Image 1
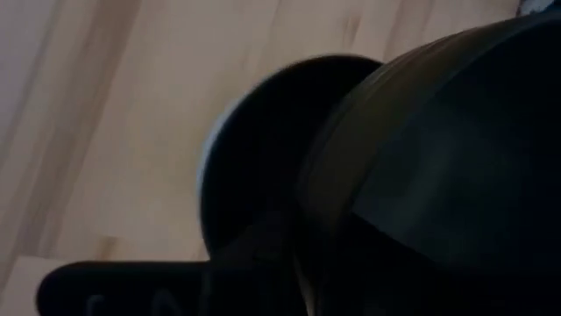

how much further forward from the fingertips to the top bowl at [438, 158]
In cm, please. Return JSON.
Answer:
{"estimate_cm": 3.4}
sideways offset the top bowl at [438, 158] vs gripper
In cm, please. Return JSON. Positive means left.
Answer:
{"left_cm": -6.6}
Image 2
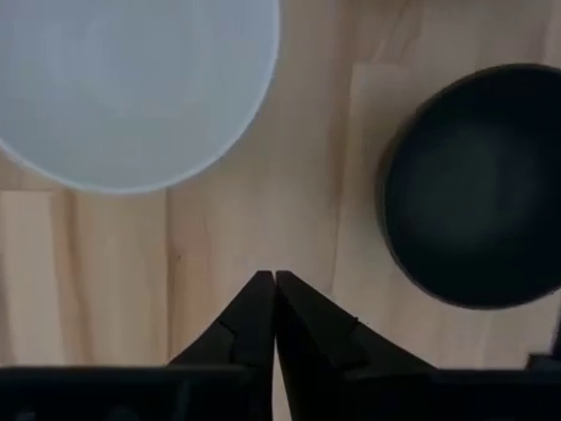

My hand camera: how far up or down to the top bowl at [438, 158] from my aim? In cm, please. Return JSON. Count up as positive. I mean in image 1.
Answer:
{"up_cm": 1.0}
